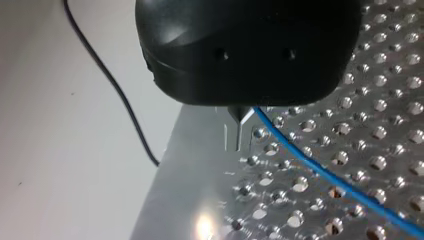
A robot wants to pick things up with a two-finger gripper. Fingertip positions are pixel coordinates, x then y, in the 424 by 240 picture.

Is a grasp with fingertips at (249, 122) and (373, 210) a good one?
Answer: Yes

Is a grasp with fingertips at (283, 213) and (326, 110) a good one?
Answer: No

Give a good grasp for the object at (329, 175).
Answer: [[254, 124], [371, 201]]

